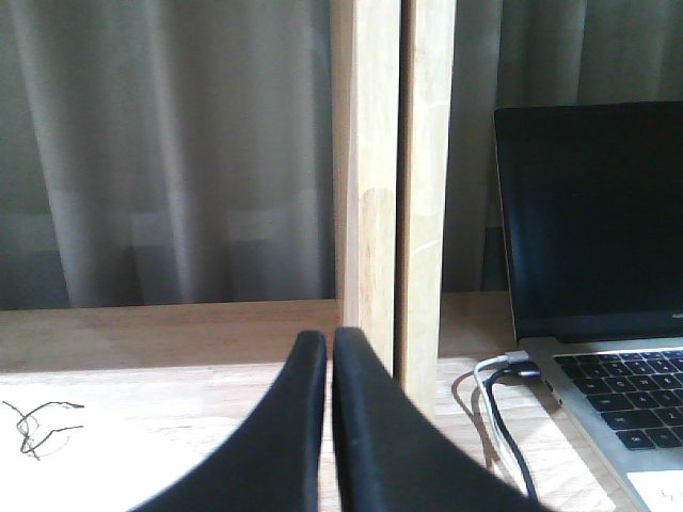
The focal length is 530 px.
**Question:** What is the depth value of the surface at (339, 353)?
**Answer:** around 10.3 centimetres

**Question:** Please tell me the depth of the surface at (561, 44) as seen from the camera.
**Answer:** around 57.9 centimetres

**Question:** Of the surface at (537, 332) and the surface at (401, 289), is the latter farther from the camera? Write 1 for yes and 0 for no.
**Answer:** 0

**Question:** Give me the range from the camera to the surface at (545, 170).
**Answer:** around 48.9 centimetres

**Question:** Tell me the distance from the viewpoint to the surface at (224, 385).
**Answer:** around 44.0 centimetres

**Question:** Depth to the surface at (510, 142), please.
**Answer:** around 49.1 centimetres

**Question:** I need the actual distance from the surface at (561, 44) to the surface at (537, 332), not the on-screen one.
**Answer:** around 32.1 centimetres

